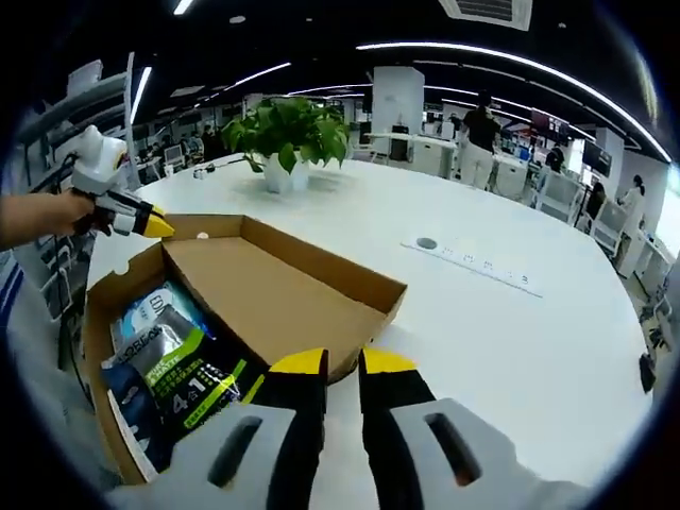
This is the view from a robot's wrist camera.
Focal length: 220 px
[request] I need to know: is the spot at x=219, y=185 over 160 cm from the camera? (yes/no)
[reply] no
[request] How much more depth does the spot at x=352, y=182 have than the spot at x=265, y=307?
[reply] 54.4 cm
[request] What depth would a depth sensor at the camera report for the spot at x=487, y=164?
[reply] 200.0 cm
